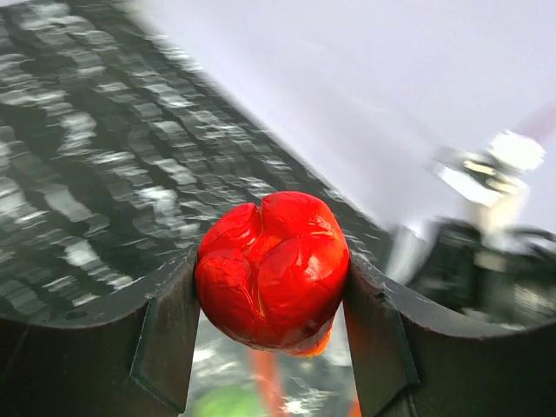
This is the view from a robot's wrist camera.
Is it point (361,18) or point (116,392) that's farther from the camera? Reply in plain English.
Point (361,18) is farther.
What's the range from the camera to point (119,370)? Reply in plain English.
Looks like 0.067 m.
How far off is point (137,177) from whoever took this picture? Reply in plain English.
The depth is 0.467 m.
